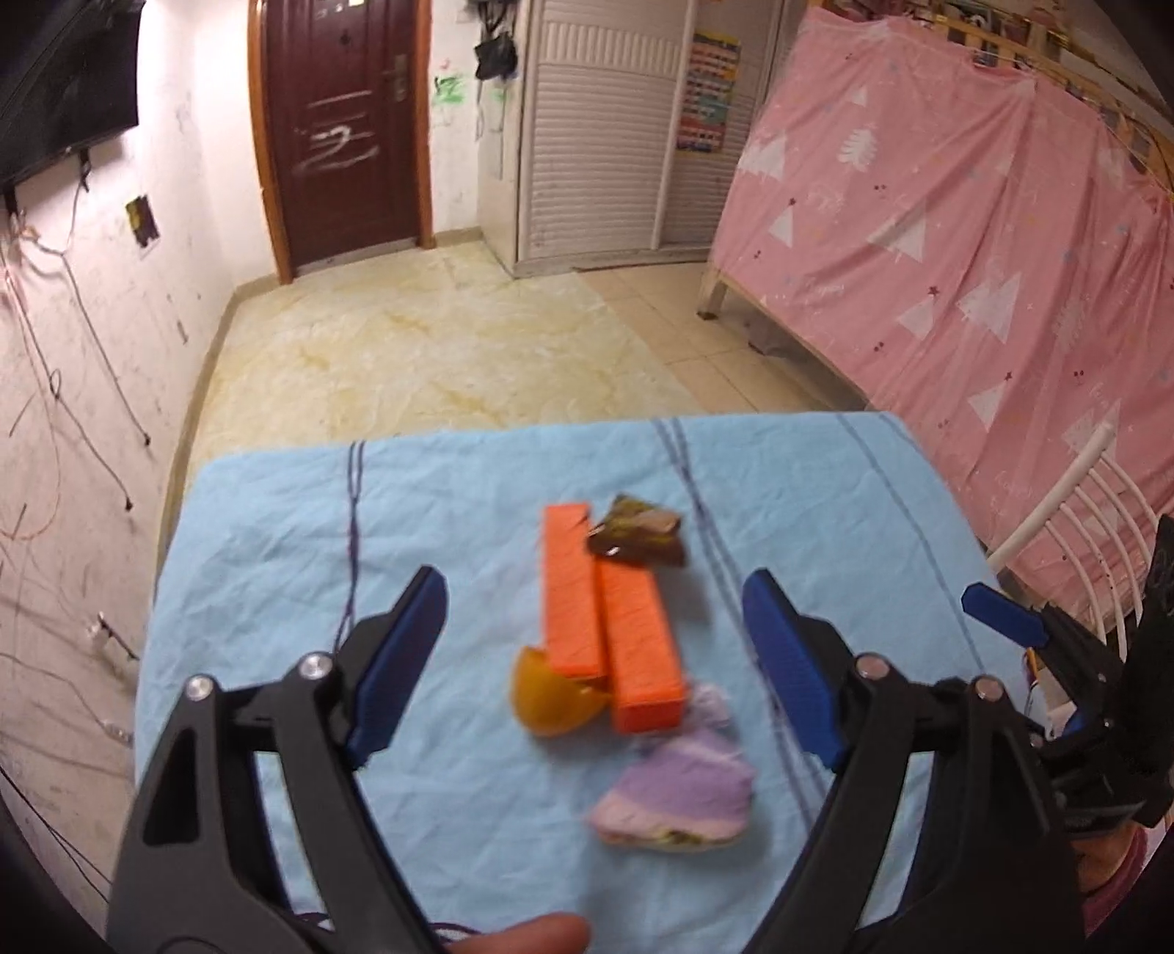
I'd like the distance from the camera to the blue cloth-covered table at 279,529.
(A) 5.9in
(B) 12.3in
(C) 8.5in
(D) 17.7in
(C) 8.5in
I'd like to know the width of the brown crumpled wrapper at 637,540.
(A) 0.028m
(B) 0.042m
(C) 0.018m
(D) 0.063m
(B) 0.042m
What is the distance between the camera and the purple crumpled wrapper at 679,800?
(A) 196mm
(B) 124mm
(B) 124mm
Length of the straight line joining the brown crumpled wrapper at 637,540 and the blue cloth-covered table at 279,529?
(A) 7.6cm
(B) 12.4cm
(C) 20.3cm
(C) 20.3cm
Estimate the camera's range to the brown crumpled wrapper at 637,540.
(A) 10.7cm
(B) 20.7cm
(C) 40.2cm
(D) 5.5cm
(B) 20.7cm
